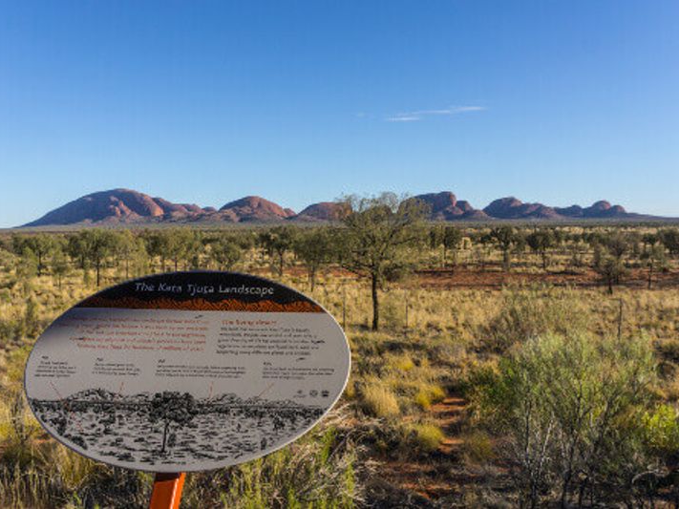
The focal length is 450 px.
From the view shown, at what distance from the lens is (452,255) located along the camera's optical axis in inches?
2176

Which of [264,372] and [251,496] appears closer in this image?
[264,372]

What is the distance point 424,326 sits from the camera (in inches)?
774

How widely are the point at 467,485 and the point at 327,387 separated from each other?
158 inches

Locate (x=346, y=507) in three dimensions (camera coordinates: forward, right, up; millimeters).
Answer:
(4272, 63, -2410)

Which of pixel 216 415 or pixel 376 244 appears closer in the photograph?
pixel 216 415

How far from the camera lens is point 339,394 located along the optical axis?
273cm

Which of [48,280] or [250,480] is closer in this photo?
[250,480]

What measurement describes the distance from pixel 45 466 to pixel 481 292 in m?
29.6

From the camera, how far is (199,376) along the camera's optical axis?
2803 mm

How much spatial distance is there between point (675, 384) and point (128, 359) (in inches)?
459

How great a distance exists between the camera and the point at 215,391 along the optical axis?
2.75 m

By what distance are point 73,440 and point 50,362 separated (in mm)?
629

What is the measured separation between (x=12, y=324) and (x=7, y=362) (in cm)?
493

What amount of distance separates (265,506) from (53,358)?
225cm

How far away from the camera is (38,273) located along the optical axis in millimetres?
40371

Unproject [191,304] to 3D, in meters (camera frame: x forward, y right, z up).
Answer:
(3.13, -1.04, -0.35)

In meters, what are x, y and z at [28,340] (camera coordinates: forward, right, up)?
(14.40, -10.18, -2.82)

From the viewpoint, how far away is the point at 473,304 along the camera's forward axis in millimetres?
26200

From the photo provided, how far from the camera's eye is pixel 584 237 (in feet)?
223

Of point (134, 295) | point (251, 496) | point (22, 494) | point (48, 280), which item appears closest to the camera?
point (134, 295)

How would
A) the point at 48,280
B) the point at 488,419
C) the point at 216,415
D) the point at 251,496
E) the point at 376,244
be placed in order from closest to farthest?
the point at 216,415
the point at 251,496
the point at 488,419
the point at 376,244
the point at 48,280

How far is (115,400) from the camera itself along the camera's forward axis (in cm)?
271
